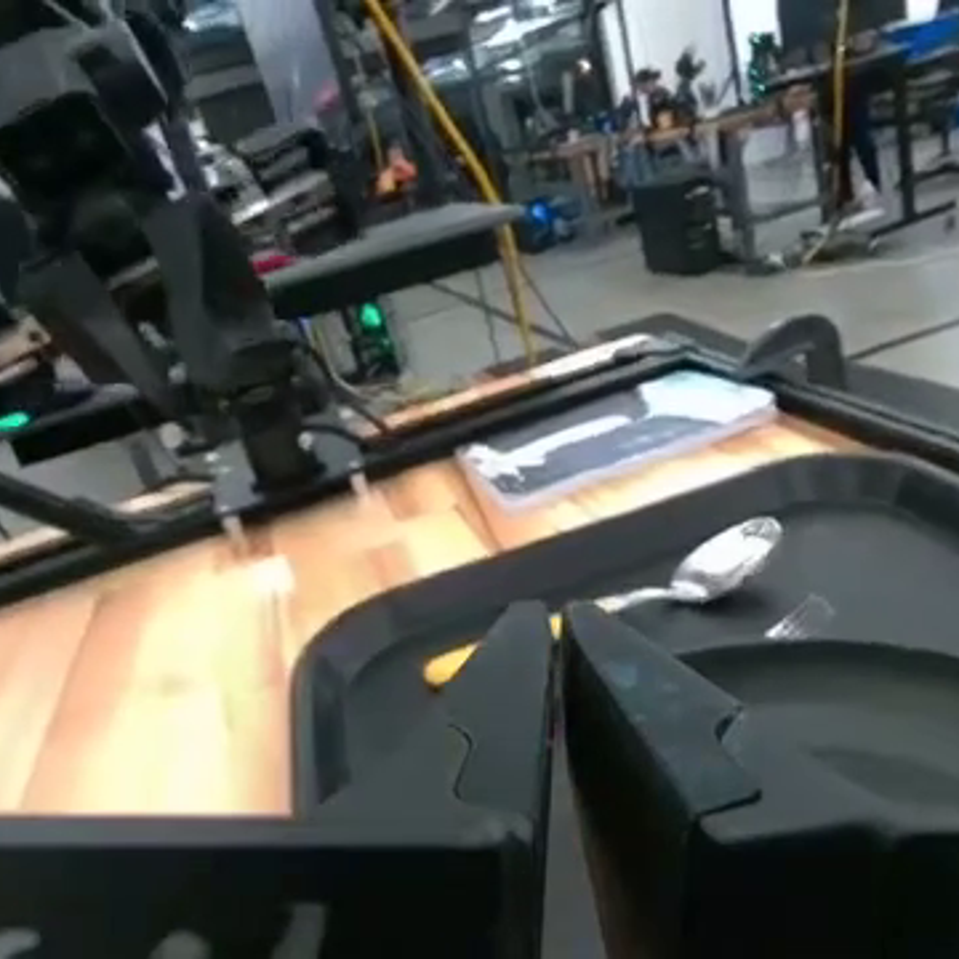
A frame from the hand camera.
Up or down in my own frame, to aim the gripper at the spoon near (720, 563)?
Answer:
down
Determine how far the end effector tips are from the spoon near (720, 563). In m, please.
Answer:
0.341 m
